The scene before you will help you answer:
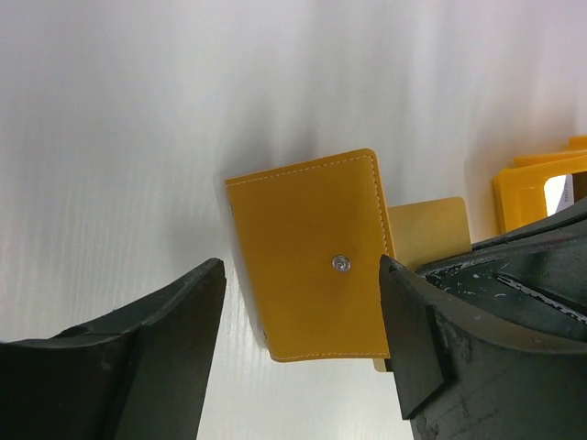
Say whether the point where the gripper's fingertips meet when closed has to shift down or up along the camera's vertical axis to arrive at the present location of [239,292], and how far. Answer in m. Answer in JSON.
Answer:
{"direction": "down", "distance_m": 0.021}

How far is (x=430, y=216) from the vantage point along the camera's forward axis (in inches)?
6.33

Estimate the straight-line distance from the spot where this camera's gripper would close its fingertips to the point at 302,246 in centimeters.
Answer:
3.0

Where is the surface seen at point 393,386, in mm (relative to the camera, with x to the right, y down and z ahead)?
(70, 122, 261)

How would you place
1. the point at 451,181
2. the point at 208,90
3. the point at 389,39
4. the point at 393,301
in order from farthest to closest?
the point at 451,181
the point at 389,39
the point at 208,90
the point at 393,301

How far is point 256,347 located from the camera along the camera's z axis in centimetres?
20.8

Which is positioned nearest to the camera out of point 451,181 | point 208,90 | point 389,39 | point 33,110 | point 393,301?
point 393,301

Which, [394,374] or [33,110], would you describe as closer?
[394,374]

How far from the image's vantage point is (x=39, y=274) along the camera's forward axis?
15.6 cm

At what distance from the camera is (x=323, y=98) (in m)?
0.217

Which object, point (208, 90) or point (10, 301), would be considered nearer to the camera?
point (10, 301)

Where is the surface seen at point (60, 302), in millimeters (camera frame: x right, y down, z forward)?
(-108, 37, 160)

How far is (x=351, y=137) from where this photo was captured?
0.750 ft

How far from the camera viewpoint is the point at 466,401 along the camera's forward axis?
0.225 ft

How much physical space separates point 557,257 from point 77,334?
0.164m

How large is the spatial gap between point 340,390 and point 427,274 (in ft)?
0.402

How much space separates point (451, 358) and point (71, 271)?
0.528 feet

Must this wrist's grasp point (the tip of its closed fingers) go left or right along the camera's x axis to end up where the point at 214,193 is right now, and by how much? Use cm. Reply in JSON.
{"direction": "left", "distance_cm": 4.5}

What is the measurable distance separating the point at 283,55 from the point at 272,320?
0.148m

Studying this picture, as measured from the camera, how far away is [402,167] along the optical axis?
9.87 inches

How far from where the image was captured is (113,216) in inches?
6.62

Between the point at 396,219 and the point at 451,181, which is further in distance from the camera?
the point at 451,181

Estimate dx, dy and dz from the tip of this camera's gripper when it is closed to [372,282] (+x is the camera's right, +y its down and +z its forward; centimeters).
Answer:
(3.5, 1.0, 2.1)

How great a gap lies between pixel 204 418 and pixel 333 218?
0.132 m

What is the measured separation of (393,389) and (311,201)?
0.172 meters

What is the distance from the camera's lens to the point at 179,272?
184 millimetres

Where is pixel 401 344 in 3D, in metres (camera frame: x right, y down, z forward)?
(0.033, 0.039, 0.113)
